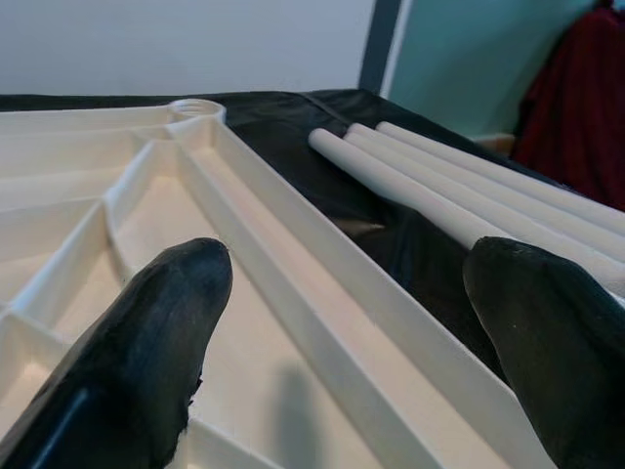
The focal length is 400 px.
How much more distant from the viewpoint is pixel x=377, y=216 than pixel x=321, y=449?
about 16.3 centimeters
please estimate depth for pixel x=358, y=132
about 44.8 centimeters
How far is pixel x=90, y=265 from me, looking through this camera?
about 21.1 centimeters
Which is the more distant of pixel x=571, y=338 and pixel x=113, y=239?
pixel x=113, y=239
